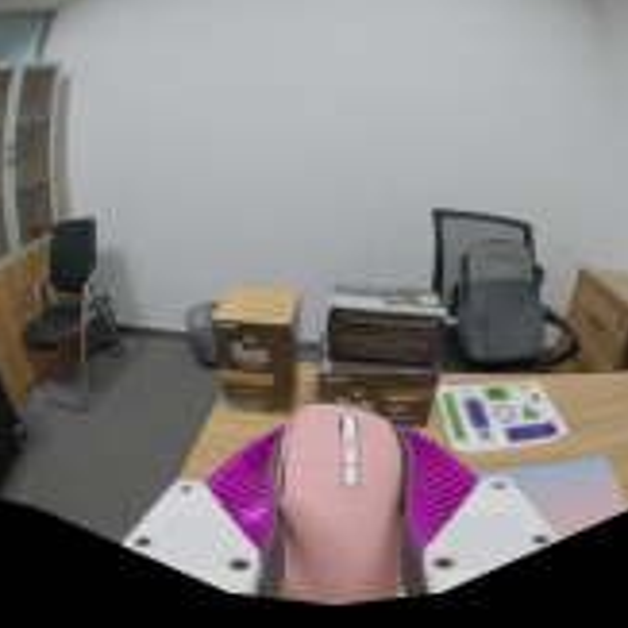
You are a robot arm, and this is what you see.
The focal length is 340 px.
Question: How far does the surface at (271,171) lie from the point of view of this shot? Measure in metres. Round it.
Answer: ~1.58 metres

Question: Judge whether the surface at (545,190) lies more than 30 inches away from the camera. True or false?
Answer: True

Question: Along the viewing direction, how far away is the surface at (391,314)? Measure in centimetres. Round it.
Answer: ~37 centimetres

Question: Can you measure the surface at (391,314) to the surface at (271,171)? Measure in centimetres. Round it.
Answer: ~144 centimetres

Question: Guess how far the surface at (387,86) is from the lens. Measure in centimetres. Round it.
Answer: ~131 centimetres

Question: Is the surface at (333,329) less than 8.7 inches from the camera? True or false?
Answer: False

